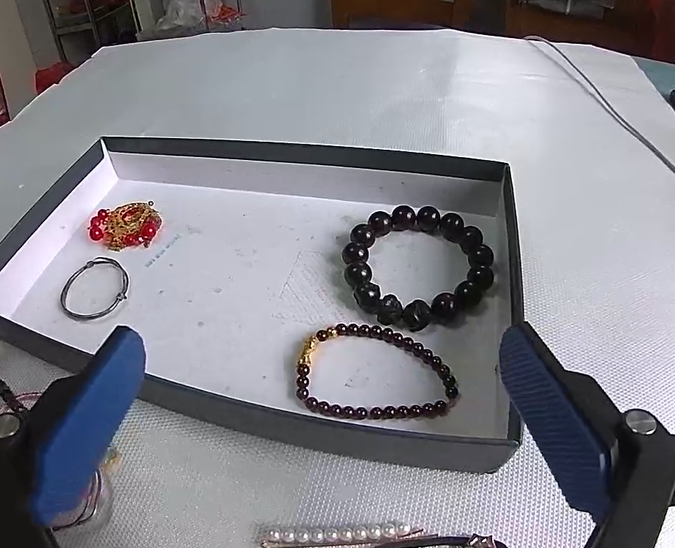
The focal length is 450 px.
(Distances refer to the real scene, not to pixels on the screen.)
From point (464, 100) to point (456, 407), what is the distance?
11.64 inches

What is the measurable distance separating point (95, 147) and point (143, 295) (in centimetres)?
13.6

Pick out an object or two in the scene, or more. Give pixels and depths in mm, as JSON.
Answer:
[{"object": "pearl hair clip", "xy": [338, 535], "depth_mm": 158}]

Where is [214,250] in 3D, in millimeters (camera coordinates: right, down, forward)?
(-75, -13, 268)

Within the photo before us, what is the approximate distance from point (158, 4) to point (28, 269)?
4.161 ft

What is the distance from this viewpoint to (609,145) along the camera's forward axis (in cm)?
32.4

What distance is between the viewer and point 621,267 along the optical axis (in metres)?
0.239

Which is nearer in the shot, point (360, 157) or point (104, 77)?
point (360, 157)

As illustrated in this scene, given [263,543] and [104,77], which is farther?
[104,77]

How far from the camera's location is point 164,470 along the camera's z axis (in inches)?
7.08

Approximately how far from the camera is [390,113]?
1.217ft

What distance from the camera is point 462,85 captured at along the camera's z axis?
1.312ft

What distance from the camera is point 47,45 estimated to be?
1.921 m

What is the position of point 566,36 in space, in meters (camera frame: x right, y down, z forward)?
(0.583, -0.567, 0.899)

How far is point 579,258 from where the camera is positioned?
0.810ft

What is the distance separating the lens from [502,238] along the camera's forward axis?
0.247m

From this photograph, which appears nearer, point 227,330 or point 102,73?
point 227,330

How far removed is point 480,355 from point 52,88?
2.051 ft
